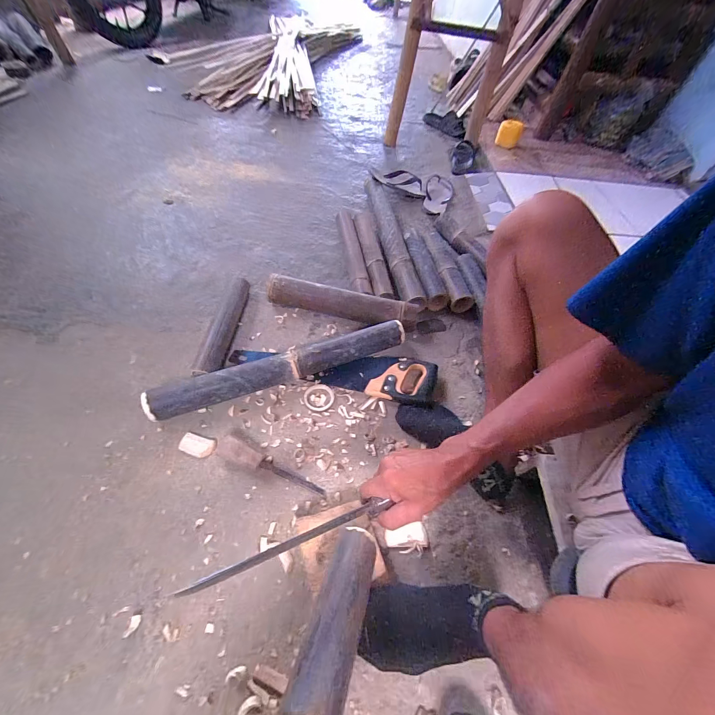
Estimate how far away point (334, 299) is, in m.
0.73
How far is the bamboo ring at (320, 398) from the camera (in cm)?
65.2
